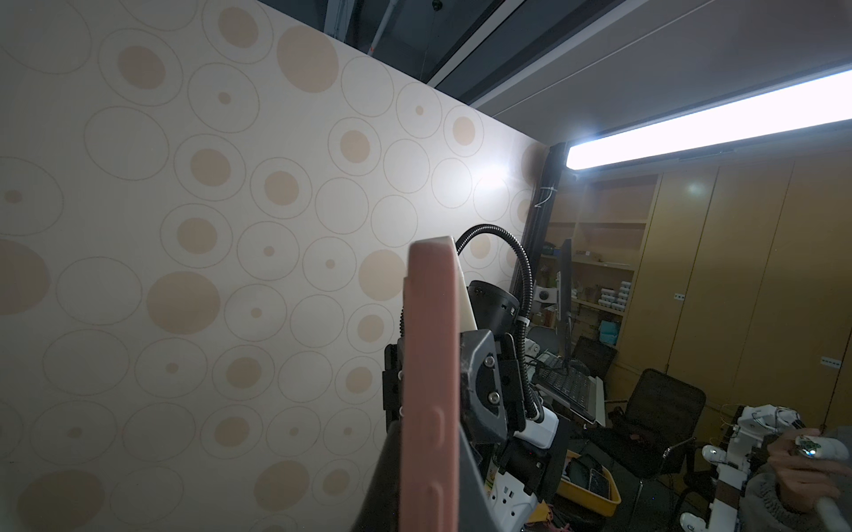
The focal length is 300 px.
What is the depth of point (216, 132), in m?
0.507
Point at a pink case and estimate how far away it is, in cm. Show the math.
Location: (430, 296)
Edge pixels: (404, 384), (459, 385)
Span in pixels = √((459 - 404)² + (385 - 384)²) = 55 px
Actual span ≈ 1.2 cm
Depth = focal length · actual span / span in pixels = 300 · 1.2 / 55 = 6.5 cm
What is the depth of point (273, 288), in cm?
57.0
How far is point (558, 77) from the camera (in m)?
2.202
